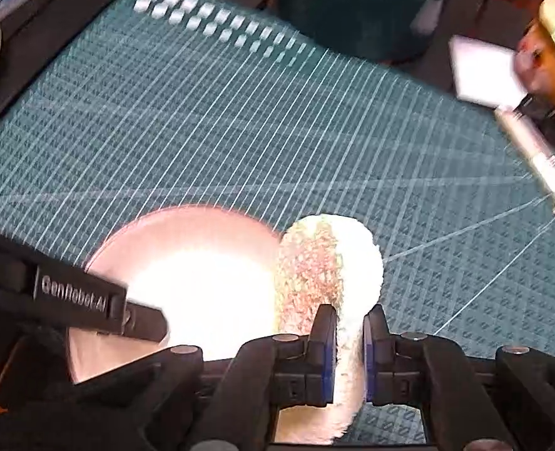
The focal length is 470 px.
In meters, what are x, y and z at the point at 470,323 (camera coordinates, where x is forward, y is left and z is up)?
(0.266, -0.117, -0.062)

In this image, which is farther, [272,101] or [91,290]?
[272,101]

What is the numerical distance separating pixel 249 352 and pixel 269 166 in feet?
0.72

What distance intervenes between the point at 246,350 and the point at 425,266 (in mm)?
212

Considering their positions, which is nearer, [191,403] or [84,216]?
[191,403]

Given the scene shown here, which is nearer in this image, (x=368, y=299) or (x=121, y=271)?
(x=368, y=299)

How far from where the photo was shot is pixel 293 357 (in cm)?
9.8

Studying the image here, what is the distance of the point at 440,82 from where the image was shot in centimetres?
35.6

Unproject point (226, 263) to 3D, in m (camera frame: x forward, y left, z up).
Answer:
(0.218, 0.024, -0.018)

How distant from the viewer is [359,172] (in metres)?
0.31

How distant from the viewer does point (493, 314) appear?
0.27m

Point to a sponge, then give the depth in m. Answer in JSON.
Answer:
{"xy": [330, 266], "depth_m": 0.133}

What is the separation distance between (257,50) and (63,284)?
26.5 cm

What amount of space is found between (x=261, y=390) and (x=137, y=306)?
0.383ft

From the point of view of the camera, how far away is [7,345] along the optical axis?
0.787 feet

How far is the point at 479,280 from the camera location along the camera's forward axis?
0.28 m

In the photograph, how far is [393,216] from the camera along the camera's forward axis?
29.3cm

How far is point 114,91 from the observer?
316 millimetres
